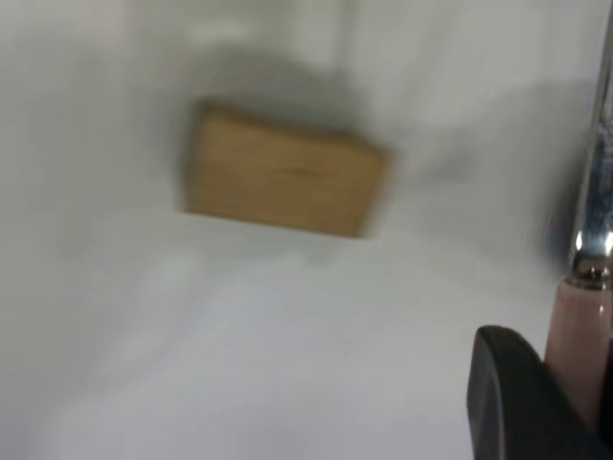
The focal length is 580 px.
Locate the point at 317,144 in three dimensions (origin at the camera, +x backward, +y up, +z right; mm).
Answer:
(-179, 28, 1)

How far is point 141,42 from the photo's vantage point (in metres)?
0.184

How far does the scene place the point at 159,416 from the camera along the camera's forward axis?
0.240 meters

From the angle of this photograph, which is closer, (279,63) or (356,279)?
(279,63)

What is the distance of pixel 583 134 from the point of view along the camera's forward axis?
23.6cm

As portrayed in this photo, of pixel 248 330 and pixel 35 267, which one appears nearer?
pixel 35 267

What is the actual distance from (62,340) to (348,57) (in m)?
0.144

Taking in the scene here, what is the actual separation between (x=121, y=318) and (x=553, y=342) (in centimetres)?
16.1

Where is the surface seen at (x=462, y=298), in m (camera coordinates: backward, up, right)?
(-0.255, -0.027, 0.065)

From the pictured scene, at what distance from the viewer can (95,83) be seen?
0.185 m

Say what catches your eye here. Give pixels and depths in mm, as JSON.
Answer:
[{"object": "pink spoon", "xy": [579, 340], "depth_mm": 102}]

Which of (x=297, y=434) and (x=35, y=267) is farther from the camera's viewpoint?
(x=297, y=434)

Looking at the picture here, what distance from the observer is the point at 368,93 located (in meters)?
0.207

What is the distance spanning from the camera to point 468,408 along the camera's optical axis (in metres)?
0.131

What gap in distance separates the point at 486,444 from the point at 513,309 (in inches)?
6.32

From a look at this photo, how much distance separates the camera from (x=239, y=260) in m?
0.222

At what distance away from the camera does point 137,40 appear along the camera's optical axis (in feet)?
0.602

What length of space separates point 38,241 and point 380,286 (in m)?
0.129
